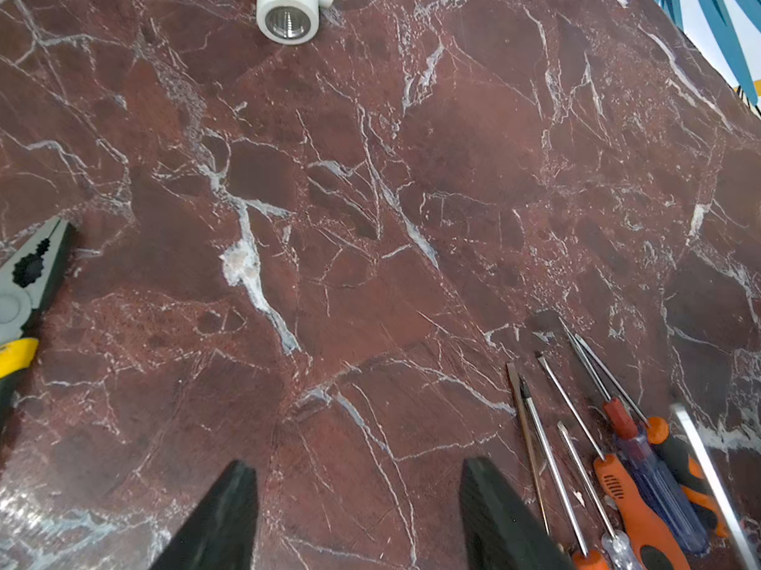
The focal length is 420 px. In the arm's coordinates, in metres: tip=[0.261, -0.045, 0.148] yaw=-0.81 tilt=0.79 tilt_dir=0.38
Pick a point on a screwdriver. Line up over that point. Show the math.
Screwdriver: at (654, 544)
Spot straight below the gripper: (266, 407)
Error right in the picture ≈ 0.228 m
Error up in the picture ≈ -0.079 m
Picture right, in the arm's axes = (cos(yaw), sin(yaw)) = (cos(-0.81), sin(-0.81)) = (0.689, -0.724)
Picture up, in the arm's axes = (-sin(yaw), cos(yaw)) = (0.724, 0.689)
Move = error right × picture right + error up × picture up = 0.228 × (0.689, -0.724) + (-0.079) × (0.724, 0.689) = (0.100, -0.220) m
Target = tip + move = (0.261, -0.045) + (0.100, -0.220) = (0.361, -0.265) m
Length of the move = √(0.100² + (-0.220)²) = 0.242 m
Lined up before moving (within 0.02 m)? 0.242 ≥ 0.02, so no
